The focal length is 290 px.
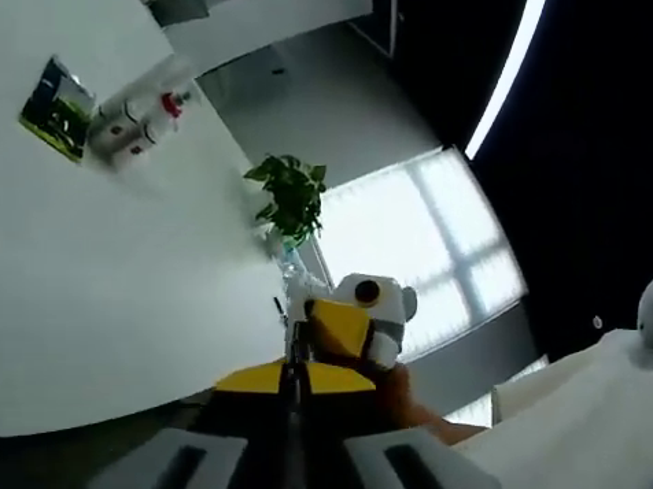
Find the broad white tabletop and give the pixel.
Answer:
(14, 299)

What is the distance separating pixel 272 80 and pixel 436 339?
334.6 cm

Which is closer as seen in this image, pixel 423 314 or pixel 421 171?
pixel 423 314

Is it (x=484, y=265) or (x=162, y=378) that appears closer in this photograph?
(x=162, y=378)

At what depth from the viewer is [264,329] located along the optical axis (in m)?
0.78

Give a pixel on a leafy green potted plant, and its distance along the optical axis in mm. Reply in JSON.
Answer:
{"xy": [290, 195], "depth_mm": 1120}

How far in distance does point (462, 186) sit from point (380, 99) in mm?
1325

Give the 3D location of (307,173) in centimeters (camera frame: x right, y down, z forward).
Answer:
(-8.0, -31.8, 126.6)

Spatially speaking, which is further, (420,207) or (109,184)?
(420,207)

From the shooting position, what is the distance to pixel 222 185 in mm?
926

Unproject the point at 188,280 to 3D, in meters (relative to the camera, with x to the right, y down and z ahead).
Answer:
(-0.243, 0.066, 0.471)

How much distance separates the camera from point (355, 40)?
3215mm

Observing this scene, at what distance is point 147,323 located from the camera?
0.31m

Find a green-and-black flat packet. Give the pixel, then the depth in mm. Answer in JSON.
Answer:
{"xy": [58, 110], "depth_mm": 214}

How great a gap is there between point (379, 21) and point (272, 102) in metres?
1.79

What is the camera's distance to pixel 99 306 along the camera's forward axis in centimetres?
23.8

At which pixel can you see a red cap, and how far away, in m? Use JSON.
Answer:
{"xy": [172, 104], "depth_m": 0.332}

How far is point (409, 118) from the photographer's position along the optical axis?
2870mm

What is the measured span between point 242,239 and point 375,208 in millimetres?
1958

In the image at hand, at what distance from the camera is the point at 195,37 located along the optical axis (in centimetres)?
200.2

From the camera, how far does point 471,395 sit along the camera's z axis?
2139 millimetres
